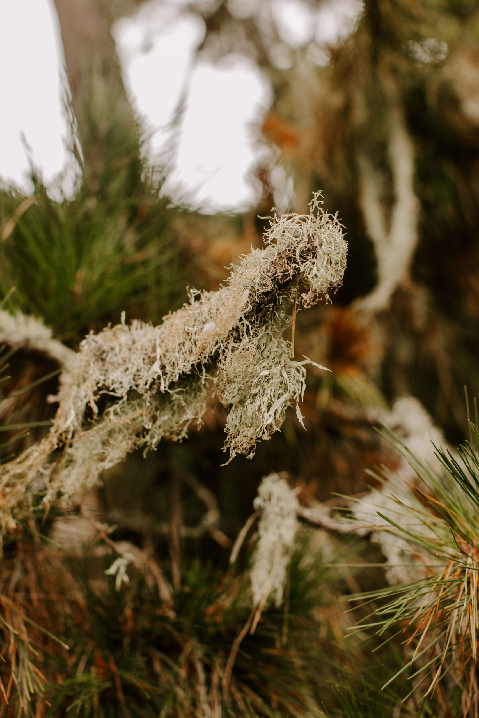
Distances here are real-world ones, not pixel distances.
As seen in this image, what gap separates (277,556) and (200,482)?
504 millimetres

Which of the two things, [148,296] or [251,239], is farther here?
[251,239]

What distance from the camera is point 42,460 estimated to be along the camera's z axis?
337mm

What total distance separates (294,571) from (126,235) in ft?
1.60

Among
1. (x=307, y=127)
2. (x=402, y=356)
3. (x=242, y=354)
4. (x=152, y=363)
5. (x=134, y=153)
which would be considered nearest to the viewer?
(x=242, y=354)

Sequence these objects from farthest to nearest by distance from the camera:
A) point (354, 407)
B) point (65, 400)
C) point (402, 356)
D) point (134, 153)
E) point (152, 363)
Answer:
point (402, 356) > point (354, 407) > point (134, 153) > point (65, 400) > point (152, 363)

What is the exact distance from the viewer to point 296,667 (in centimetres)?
46

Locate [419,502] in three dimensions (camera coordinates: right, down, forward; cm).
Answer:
(20, 16, 45)

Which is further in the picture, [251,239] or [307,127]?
[307,127]

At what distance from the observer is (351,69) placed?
822 millimetres

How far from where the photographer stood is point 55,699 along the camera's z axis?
0.39 meters

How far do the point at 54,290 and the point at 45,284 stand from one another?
2 centimetres

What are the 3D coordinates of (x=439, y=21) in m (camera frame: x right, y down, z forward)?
(0.43, -0.72, 0.85)

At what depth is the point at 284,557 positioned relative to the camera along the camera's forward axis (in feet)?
1.47

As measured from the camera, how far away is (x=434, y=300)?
3.61 ft

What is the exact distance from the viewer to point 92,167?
1.93 feet

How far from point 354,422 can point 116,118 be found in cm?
64

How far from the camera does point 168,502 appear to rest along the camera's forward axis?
0.89 m

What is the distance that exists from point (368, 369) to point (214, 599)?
1.90 ft

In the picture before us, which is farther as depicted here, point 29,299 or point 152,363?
point 29,299

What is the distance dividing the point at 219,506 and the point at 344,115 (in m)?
0.91

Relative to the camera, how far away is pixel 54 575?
1.57ft

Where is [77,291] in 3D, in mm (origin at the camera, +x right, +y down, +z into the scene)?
(-190, -79, 470)
